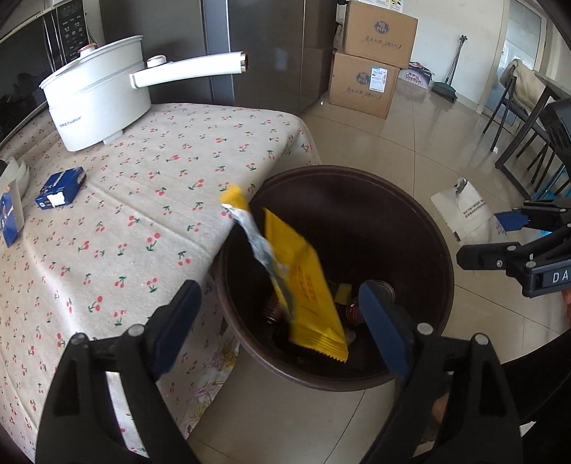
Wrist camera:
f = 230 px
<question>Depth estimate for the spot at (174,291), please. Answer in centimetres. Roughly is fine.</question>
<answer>15 centimetres</answer>
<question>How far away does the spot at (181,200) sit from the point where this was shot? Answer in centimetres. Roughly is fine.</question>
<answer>20 centimetres</answer>
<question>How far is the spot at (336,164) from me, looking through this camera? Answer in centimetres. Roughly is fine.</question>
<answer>74 centimetres</answer>
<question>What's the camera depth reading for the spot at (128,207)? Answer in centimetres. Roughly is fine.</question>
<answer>20 centimetres</answer>
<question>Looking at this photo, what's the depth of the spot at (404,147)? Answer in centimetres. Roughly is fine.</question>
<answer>86 centimetres</answer>
